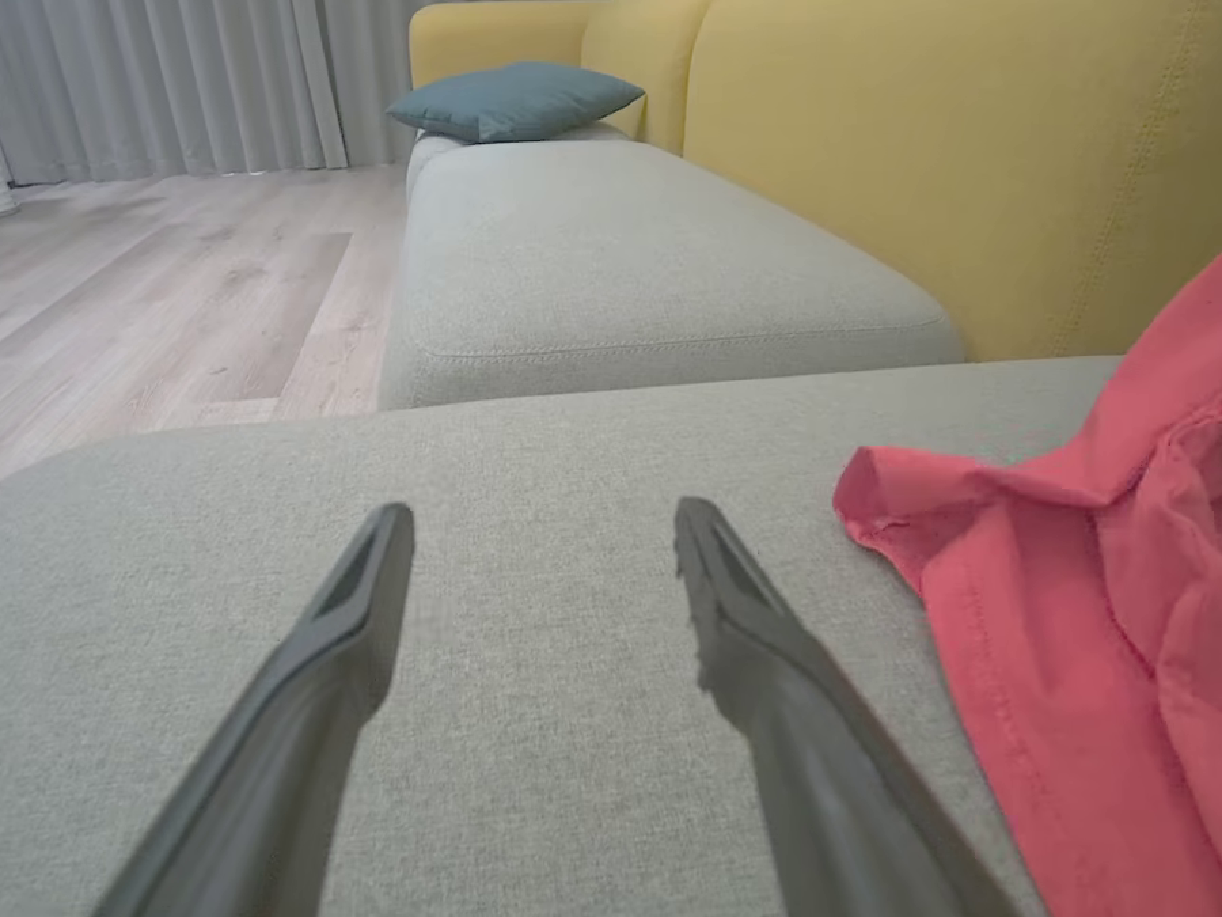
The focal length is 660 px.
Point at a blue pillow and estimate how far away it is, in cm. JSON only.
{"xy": [515, 99], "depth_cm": 150.6}
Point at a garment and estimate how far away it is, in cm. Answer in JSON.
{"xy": [1137, 651], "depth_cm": 20.7}
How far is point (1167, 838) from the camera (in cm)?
16.8
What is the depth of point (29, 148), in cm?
314.4
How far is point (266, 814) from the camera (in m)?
0.060
